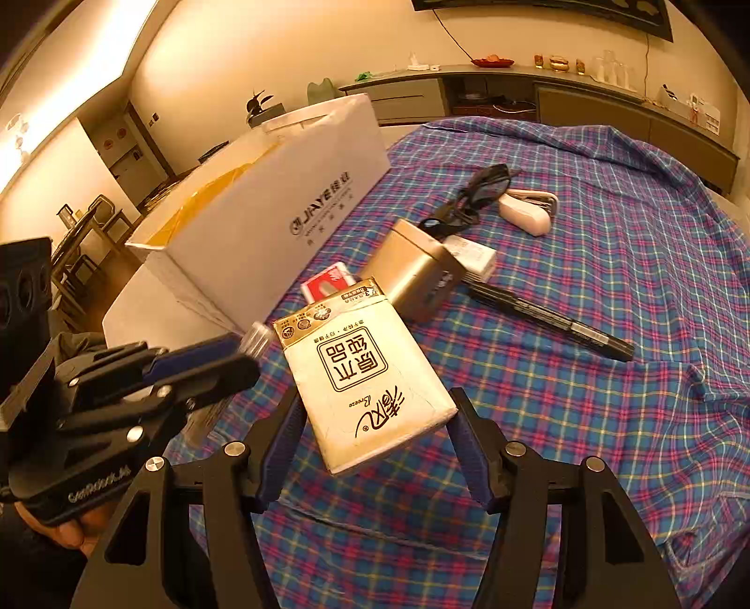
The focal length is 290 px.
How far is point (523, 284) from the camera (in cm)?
19.9
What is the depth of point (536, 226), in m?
0.21
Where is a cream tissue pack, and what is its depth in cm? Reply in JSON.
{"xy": [363, 380], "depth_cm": 10.6}
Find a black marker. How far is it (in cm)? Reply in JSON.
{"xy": [549, 321], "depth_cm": 16.6}
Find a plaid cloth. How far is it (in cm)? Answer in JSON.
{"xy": [610, 281], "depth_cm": 17.6}
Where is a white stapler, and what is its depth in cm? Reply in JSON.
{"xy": [525, 211], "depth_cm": 21.6}
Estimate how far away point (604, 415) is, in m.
0.13
